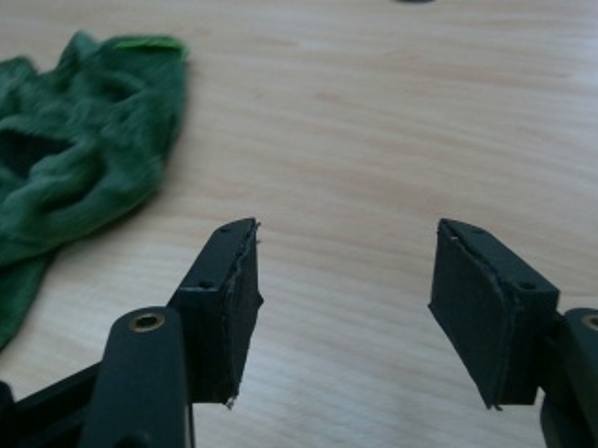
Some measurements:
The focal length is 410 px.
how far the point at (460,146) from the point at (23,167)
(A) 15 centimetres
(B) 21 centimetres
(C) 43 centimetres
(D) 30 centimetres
B
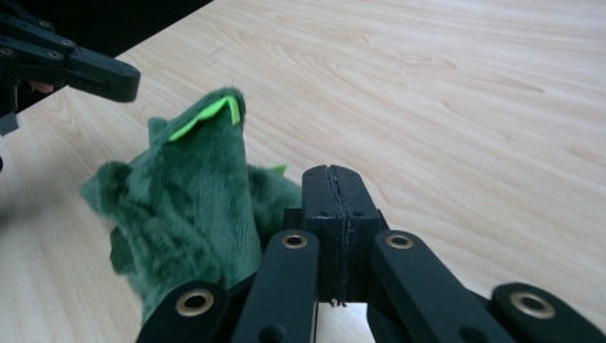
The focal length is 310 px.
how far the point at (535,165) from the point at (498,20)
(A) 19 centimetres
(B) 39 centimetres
A
